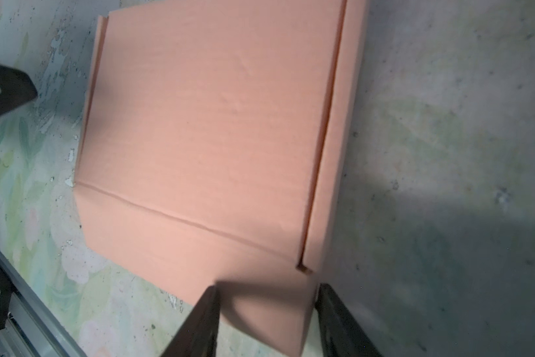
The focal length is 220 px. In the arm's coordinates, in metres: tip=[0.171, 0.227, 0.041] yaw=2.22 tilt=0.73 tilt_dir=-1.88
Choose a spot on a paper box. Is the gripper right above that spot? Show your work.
Paper box: at (223, 76)
Going straight down, the gripper lands at: (262, 296)
Offset right in the image ≈ -0.011 m
Offset up in the image ≈ 0.087 m
Image right, in the arm's axes = (cos(yaw), sin(yaw)) = (cos(2.22), sin(2.22)) = (-0.605, 0.797)
Image up, in the arm's axes = (-sin(yaw), cos(yaw)) = (-0.797, -0.605)
Move = offset right * image right + offset up * image up = -0.011 * (-0.605, 0.797) + 0.087 * (-0.797, -0.605) = (-0.063, -0.061) m
Target = tip + move = (0.171, 0.227) + (-0.063, -0.061) = (0.108, 0.166) m
Distance to move = sqrt((-0.063)^2 + (-0.061)^2) = 0.088 m
Lined up (within 0.02 m)? 0.088 >= 0.02, so no
